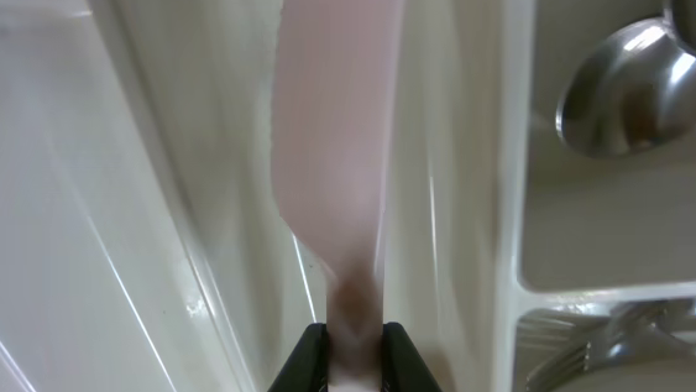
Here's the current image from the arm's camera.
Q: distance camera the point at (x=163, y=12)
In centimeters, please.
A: 12.2 centimeters
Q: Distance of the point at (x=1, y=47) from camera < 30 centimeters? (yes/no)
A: Yes
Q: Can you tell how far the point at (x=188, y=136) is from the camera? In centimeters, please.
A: 13.9 centimeters
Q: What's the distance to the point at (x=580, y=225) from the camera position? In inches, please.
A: 4.9 inches
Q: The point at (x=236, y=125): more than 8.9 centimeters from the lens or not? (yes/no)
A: Yes
